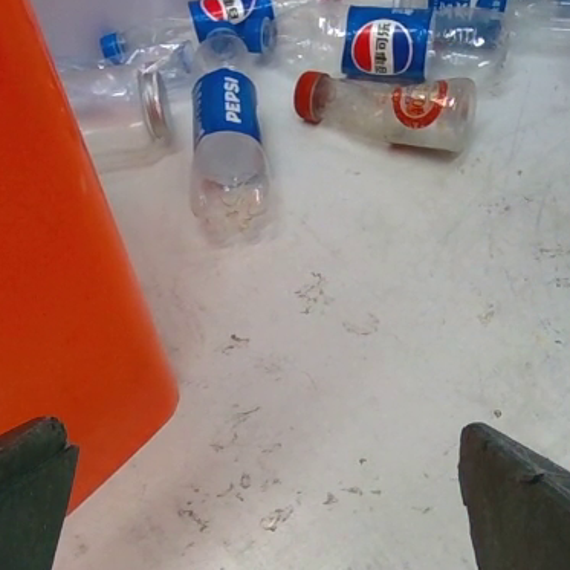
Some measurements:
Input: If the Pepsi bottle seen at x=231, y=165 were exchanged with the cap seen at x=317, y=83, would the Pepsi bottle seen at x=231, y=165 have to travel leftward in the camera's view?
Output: no
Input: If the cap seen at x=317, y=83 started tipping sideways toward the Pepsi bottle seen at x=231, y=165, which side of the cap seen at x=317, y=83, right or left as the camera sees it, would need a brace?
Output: left
